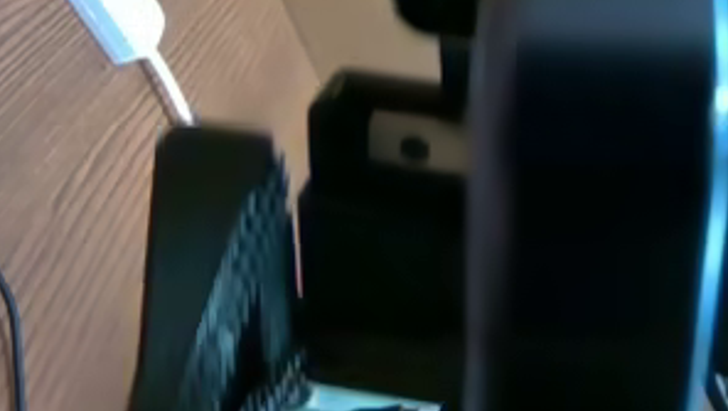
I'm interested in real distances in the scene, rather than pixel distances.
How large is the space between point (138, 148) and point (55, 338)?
0.17 meters

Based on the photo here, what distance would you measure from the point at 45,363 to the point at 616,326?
494mm

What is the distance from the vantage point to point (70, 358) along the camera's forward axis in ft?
1.71

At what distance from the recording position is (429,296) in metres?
0.17

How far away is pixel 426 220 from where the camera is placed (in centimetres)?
17.0

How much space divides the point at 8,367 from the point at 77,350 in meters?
0.05

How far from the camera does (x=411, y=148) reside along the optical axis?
161 mm

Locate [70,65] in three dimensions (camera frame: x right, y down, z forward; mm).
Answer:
(-193, -96, 577)

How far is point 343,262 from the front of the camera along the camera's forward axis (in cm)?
17.6

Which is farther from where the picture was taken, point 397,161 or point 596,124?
point 397,161

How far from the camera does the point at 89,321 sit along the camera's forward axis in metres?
0.54

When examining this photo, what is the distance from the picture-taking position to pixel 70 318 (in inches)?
20.77

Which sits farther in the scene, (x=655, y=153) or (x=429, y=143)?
(x=429, y=143)

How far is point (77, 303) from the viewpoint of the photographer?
0.54 meters

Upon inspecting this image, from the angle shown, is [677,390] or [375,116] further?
[375,116]

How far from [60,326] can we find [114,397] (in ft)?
0.20

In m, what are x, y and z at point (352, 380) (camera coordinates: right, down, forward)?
(-0.001, 0.038, 0.181)

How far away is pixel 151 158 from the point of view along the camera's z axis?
2.103 feet

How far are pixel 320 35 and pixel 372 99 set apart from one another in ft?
2.76

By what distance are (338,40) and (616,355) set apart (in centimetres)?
95.1

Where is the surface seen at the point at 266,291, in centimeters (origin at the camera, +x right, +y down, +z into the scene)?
(-1.6, 1.5, 15.2)
